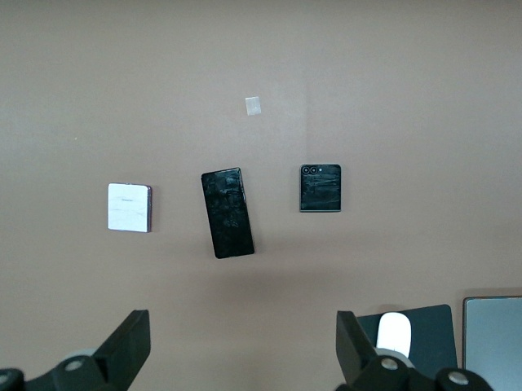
Euclidean distance to the phone at (x=223, y=191) from fingertips:
40.9 cm.
